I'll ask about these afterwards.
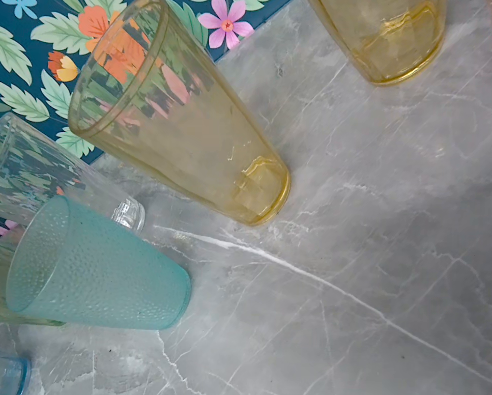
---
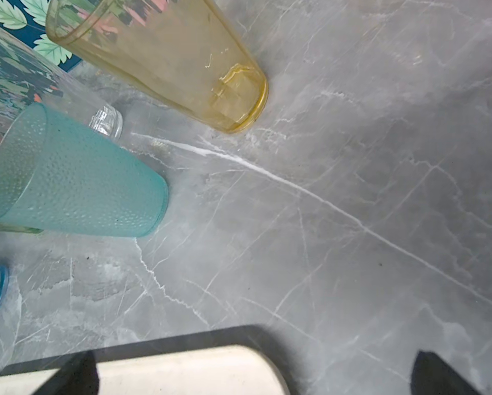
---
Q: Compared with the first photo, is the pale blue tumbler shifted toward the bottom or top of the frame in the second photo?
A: top
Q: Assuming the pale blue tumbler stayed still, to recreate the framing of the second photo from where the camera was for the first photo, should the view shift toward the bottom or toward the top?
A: toward the bottom
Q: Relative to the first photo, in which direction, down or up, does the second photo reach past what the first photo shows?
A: down
